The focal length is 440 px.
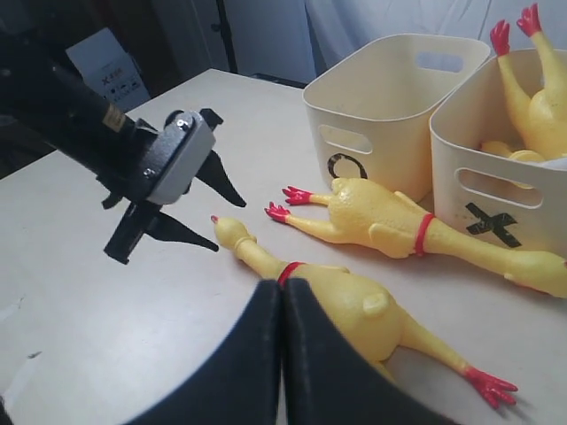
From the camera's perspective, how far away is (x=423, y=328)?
0.414 m

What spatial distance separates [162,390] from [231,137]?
1.595 feet

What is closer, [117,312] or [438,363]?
[438,363]

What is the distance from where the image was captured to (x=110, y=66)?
169.3 cm

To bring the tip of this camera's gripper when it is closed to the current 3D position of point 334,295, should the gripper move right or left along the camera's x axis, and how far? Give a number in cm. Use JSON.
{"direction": "right", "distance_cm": 4.8}

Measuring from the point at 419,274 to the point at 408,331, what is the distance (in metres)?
0.092

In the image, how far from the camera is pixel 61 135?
0.296 meters

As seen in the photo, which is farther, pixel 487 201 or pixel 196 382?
pixel 487 201

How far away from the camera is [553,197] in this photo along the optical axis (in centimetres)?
38.3

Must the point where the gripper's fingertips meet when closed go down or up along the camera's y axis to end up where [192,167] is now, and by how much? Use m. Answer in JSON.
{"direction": "up", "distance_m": 0.051}

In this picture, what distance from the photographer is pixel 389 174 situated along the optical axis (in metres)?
0.531

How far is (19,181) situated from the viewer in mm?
845

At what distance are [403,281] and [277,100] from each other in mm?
531

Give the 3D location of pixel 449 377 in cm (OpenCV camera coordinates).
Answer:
(14.9, 16.3, 39.1)

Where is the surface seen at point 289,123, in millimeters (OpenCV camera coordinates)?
(13, -132, 817)

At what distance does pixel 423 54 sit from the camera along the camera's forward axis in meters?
0.678

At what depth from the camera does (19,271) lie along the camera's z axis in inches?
24.74

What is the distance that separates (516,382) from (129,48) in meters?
1.827

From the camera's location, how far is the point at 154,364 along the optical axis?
18.21 inches

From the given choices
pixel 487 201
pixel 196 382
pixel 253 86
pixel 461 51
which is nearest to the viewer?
pixel 196 382

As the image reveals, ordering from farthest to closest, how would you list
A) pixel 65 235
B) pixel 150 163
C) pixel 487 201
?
pixel 65 235, pixel 487 201, pixel 150 163

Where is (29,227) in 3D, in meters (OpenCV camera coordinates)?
(-0.409, 0.054, 0.714)

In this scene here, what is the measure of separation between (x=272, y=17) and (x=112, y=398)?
116.7 centimetres

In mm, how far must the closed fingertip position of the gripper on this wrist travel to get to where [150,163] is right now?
221

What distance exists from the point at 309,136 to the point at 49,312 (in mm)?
471

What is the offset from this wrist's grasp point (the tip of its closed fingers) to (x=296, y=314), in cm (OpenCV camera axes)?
(0.4, -0.6, -2.6)

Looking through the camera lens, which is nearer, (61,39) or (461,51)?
(461,51)
